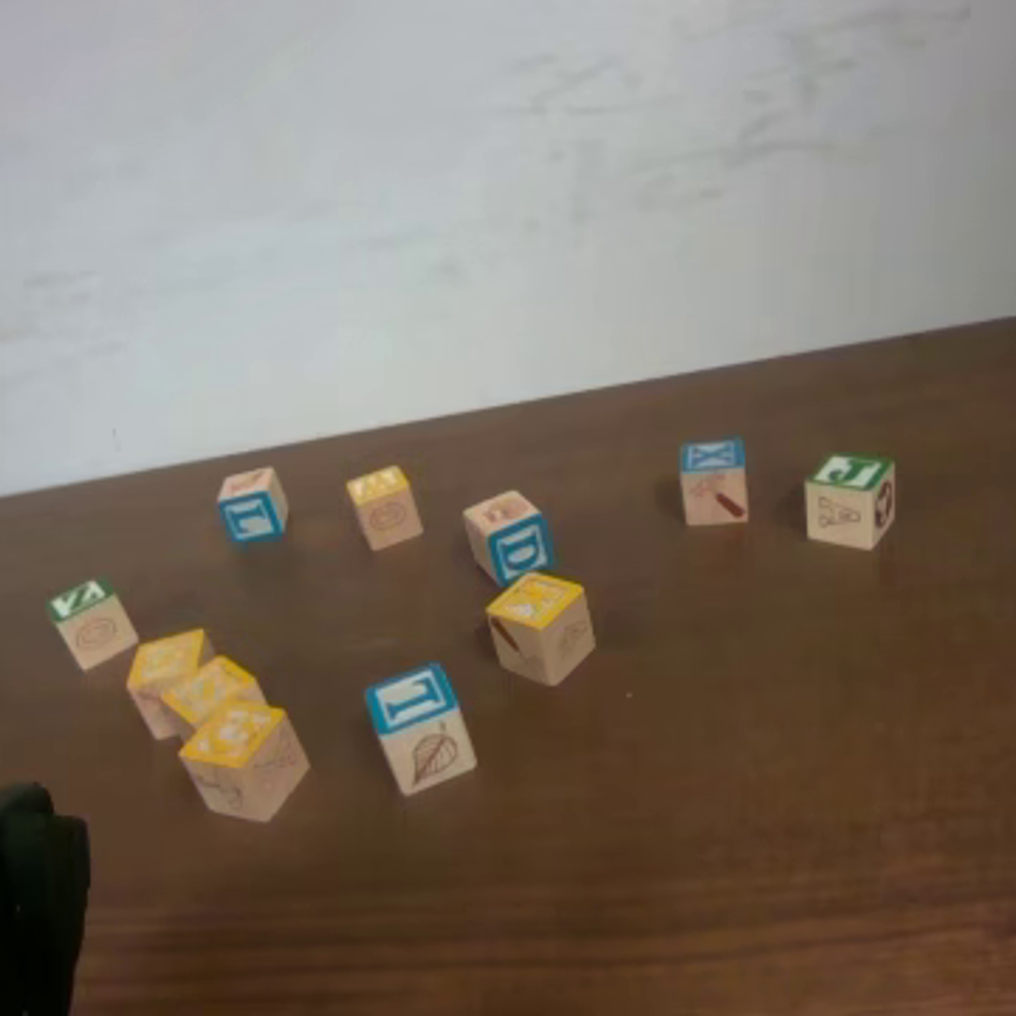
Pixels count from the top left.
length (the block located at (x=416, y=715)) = 4.1 centimeters
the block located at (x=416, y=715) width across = 2.9 centimeters
